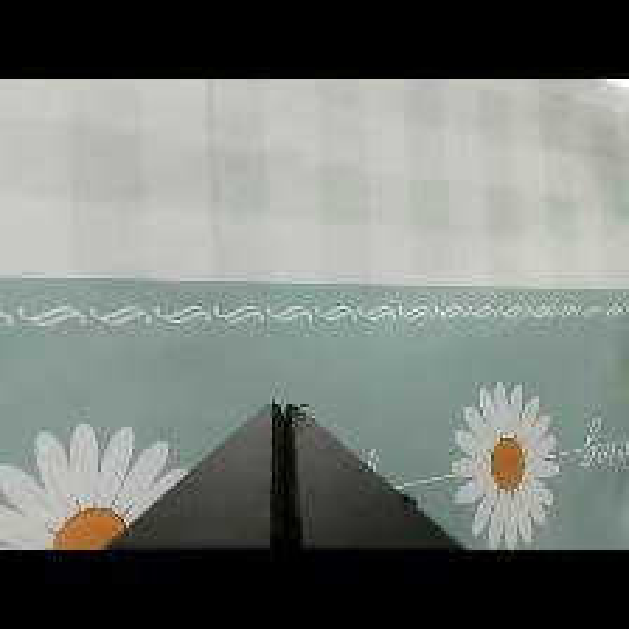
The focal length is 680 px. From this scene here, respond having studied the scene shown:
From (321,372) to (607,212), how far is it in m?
0.345

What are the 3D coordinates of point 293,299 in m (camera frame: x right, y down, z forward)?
(0.000, -0.016, 0.401)

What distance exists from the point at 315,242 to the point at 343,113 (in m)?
0.090

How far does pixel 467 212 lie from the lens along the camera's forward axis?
1.612ft

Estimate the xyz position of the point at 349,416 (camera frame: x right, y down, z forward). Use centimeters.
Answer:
(3.5, 5.7, 41.7)

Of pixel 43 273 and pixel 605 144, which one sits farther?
pixel 605 144

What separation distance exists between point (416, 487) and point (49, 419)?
240mm

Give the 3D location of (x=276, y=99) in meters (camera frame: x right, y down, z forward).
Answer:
(-0.010, -0.136, 0.406)

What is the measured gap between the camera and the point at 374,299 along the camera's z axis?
436 millimetres

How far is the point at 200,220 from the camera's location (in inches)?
14.60

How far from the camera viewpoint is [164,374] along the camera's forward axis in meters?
0.353

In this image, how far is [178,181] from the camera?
0.365m

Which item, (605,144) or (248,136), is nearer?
(248,136)

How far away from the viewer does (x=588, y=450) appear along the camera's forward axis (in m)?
0.549

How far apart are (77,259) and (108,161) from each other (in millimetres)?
54

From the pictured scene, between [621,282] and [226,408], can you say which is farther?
[621,282]

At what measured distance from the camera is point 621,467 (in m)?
0.574

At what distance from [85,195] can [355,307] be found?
0.177 meters

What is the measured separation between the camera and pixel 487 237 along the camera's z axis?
0.502m

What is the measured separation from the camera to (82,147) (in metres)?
0.337

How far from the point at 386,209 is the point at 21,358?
0.249m
